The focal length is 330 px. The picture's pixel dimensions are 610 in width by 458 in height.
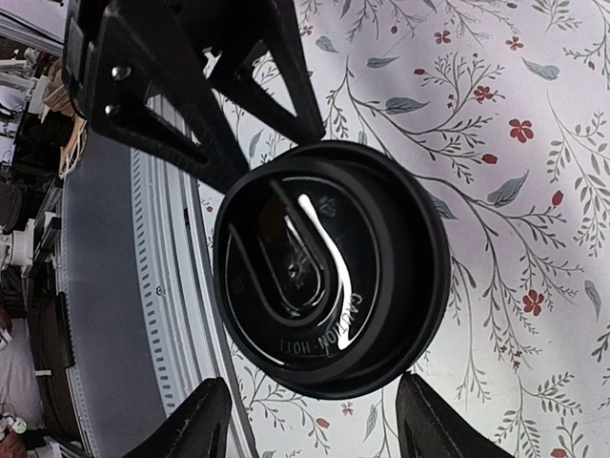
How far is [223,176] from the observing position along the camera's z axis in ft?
0.38

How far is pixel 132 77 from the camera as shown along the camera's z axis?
0.339 feet

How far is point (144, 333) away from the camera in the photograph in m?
0.35

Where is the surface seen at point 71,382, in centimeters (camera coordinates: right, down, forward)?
(-50.7, 33.4, 51.6)

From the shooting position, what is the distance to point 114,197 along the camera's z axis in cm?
43.7

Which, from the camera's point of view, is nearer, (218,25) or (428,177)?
(218,25)

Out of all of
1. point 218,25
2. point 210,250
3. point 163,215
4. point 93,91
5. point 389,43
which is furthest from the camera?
point 163,215

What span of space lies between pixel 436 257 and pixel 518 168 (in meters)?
0.13

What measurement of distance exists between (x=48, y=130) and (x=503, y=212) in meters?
0.90

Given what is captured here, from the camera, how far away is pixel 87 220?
19.74 inches

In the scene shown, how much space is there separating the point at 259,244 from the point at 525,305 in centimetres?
15.5

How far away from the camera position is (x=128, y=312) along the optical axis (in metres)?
0.38

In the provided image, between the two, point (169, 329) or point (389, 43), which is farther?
point (169, 329)

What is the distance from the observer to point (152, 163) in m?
0.38

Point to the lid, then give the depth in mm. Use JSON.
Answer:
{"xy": [324, 277], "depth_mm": 91}

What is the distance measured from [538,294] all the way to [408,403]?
12.5 centimetres

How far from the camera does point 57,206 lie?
0.65 m

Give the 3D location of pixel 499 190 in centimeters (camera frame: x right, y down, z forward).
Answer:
(11.7, -2.2, 17.2)
